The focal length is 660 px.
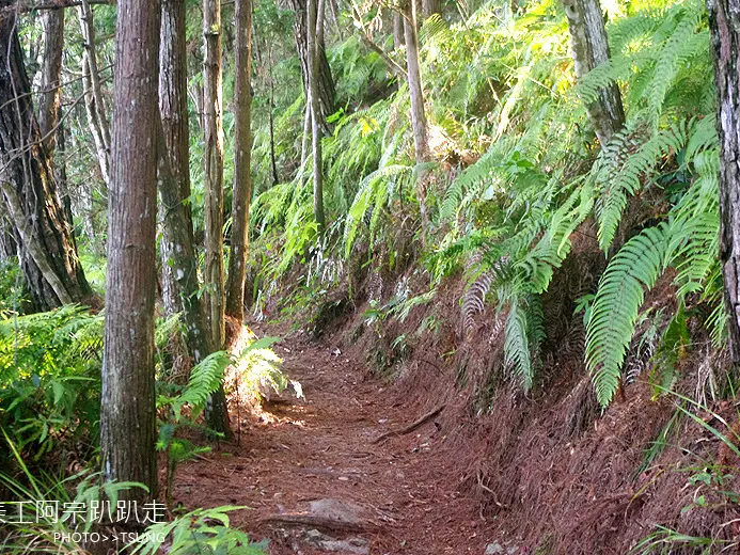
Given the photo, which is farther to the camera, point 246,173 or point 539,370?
point 246,173

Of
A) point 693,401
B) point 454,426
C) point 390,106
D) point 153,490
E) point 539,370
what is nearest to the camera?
point 693,401

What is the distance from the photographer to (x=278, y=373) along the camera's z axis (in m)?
5.70

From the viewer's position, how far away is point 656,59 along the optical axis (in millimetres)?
3734

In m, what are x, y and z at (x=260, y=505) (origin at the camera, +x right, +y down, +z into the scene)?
(-0.67, 1.38, 4.03)

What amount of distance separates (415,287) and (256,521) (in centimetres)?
388

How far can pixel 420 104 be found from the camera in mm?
7268

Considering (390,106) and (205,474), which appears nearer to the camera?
(205,474)

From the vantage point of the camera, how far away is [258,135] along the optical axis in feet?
42.0

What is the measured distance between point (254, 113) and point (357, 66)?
2302mm

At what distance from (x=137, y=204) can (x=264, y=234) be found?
802 cm

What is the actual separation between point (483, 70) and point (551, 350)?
3806 millimetres

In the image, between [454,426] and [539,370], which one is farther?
[454,426]

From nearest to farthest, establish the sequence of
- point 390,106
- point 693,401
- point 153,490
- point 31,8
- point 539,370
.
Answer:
point 693,401
point 153,490
point 539,370
point 31,8
point 390,106

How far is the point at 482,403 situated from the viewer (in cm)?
492

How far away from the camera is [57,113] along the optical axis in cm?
847

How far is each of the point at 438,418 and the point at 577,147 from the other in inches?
96.6

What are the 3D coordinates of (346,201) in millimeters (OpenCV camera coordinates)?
(-346, -1131, 9811)

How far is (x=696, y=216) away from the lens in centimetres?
310

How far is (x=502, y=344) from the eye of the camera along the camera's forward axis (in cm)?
481

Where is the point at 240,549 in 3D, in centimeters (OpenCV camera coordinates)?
(-47, 99, 243)

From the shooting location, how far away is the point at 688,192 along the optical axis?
3.45 meters

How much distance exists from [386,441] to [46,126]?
19.5 feet
